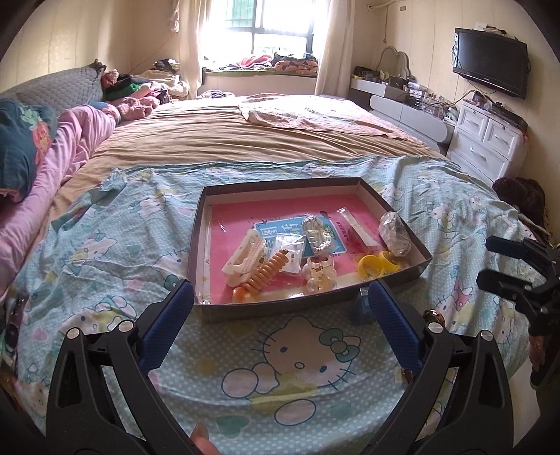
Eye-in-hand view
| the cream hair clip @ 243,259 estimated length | 73 millimeters. |
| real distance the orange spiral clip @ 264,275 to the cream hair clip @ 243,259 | 33 millimeters. |
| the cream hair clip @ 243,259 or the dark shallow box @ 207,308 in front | The dark shallow box. |
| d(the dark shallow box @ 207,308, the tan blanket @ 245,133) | 645 millimeters. |
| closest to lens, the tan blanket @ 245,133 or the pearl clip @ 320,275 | The pearl clip. |
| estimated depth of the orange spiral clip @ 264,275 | 231 millimeters. |
